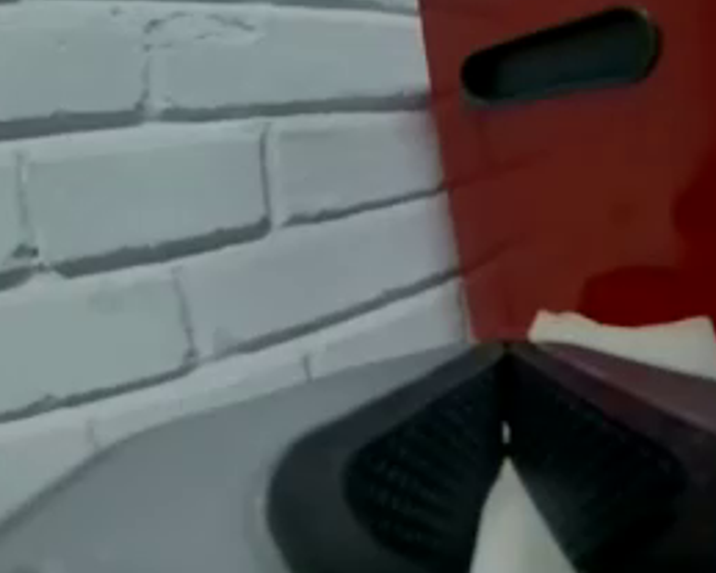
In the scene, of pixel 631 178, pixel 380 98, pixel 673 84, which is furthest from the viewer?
pixel 380 98

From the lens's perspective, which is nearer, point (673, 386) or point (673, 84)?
point (673, 386)

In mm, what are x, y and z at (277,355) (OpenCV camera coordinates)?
(-46, 40, 255)

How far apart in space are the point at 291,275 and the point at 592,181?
171mm

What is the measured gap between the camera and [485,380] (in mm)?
105

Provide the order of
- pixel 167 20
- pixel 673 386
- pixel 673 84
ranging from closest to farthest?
pixel 673 386, pixel 673 84, pixel 167 20

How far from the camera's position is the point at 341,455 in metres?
0.07

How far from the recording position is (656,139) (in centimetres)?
10.9

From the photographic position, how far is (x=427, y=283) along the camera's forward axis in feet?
0.97

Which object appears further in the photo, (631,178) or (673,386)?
(631,178)

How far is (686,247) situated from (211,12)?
246 millimetres

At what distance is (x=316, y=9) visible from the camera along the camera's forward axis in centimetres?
21.1

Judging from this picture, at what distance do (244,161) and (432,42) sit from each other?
0.387ft

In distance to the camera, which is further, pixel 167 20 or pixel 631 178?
pixel 167 20

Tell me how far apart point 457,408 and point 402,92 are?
0.715ft

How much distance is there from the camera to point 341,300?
0.877 ft

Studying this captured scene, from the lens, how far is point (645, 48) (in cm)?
9.6

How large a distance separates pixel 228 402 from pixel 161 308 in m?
0.06

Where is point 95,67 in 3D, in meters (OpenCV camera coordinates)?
(-0.132, -0.091, 0.176)

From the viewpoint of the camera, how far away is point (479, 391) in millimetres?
104

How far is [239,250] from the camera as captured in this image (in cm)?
23.2

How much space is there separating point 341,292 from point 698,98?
0.22 m

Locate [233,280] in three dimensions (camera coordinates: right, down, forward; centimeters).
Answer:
(-6.6, -0.1, 23.4)
